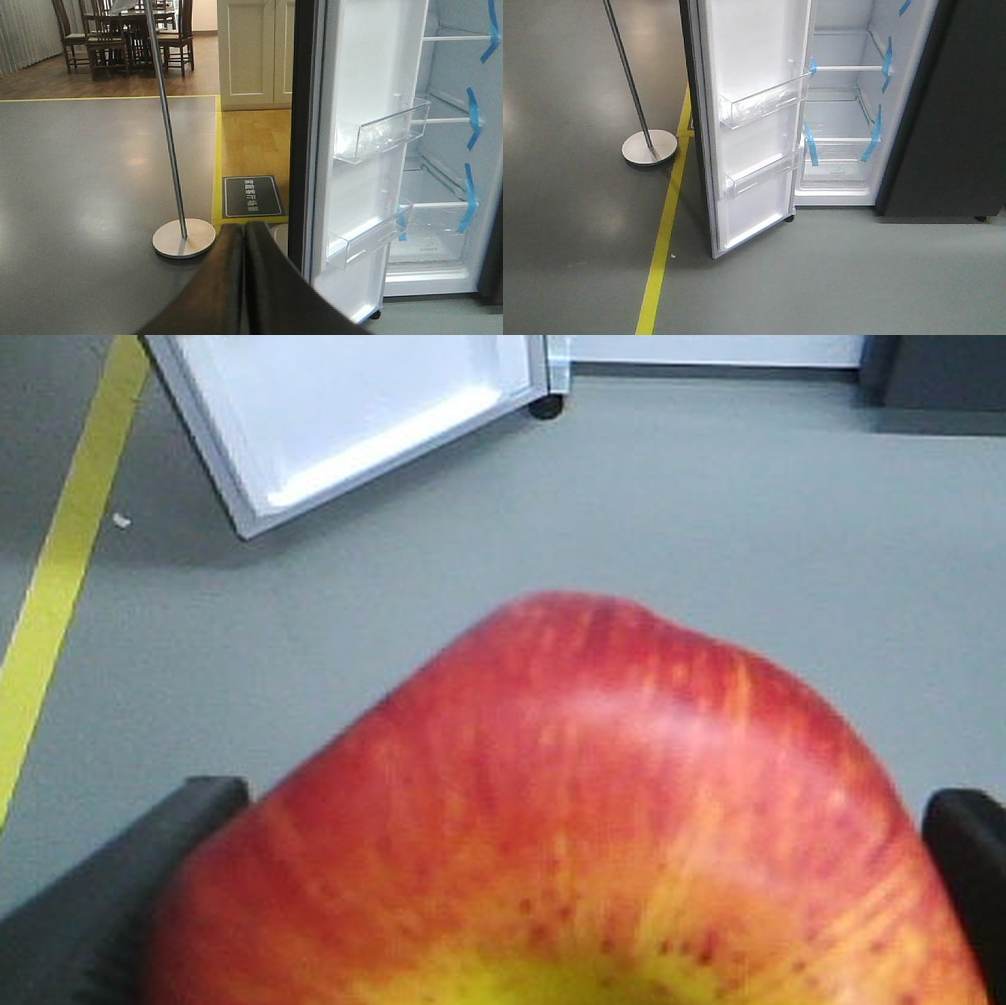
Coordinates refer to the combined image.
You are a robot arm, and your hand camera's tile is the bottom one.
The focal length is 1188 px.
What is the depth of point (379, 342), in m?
1.147
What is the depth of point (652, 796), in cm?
9.1
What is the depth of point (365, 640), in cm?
124.2
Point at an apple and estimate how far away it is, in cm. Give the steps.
Location: (570, 924)
Edge pixels: (175, 890), (944, 890)
Size in the image = 944 - 175 = 769 px
Actual size ~ 6.1 cm
Depth = focal length * actual size / size in the image = 1188 * 6.1 / 769 = 9.4 cm
